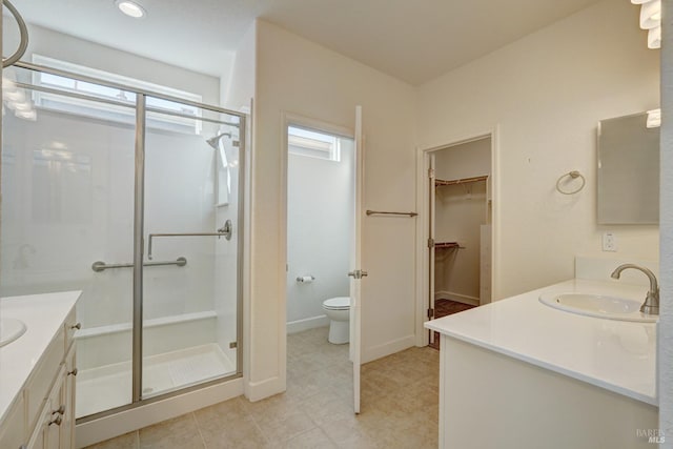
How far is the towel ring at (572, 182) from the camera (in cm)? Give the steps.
Edge pixels: (555, 182), (585, 182)
Actual size ≈ 20.8 cm
Size in the image = 585 - 555 = 30 px
Focal length ≈ 300 px
Depth = focal length × actual size / size in the image = 300 × 20.8 / 30 = 208.0 cm
